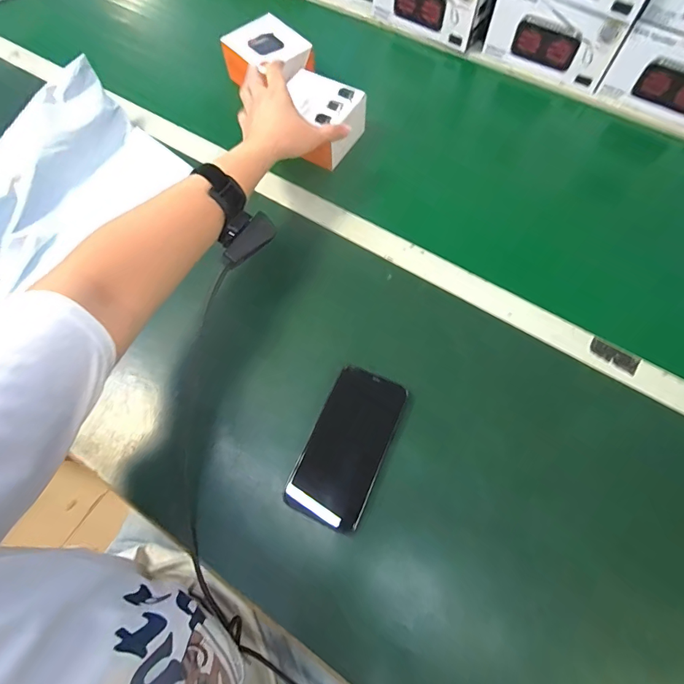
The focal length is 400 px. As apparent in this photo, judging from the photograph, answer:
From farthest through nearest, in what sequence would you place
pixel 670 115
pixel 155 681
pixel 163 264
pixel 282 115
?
pixel 670 115
pixel 282 115
pixel 163 264
pixel 155 681

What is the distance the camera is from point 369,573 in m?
0.372

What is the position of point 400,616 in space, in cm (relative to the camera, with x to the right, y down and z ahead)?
(5.3, 24.7, 36.0)

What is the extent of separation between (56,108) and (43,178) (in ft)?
0.340

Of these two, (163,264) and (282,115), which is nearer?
(163,264)

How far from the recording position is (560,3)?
564 millimetres

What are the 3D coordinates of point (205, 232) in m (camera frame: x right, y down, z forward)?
(-0.138, -0.111, 0.405)

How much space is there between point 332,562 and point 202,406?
0.211 m

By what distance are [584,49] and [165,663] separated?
0.856 meters

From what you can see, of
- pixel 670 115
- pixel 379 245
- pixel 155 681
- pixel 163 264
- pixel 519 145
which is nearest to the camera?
pixel 155 681

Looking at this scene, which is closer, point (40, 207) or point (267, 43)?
point (40, 207)

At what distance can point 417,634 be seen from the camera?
0.354 metres

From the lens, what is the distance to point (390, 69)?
2.466 ft

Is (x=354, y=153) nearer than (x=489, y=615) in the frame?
No

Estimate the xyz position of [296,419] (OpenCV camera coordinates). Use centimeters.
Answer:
(-5.0, 8.5, 44.2)

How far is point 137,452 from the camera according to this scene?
42.0cm

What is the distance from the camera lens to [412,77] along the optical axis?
2.444ft

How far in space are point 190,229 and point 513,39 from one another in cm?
60.6

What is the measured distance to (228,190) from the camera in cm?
41.4

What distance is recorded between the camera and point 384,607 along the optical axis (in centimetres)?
36.3

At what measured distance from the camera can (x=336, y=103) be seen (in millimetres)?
556

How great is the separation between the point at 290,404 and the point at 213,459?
0.323 ft

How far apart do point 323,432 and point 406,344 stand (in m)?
0.140
